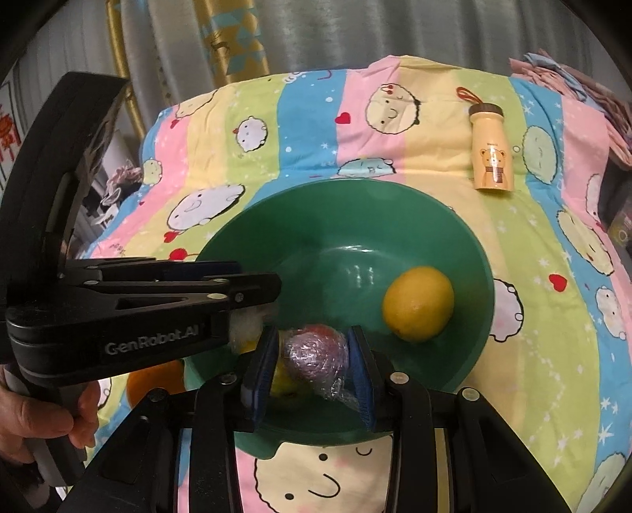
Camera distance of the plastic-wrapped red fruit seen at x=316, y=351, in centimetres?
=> 10.0 cm
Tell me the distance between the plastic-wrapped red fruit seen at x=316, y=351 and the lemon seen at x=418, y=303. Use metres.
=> 0.086 m
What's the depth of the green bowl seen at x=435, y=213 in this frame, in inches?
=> 6.7 in
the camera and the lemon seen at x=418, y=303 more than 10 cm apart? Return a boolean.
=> true
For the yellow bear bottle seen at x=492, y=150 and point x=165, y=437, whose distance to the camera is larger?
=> the yellow bear bottle seen at x=492, y=150
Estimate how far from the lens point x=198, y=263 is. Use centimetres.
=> 14.9 cm
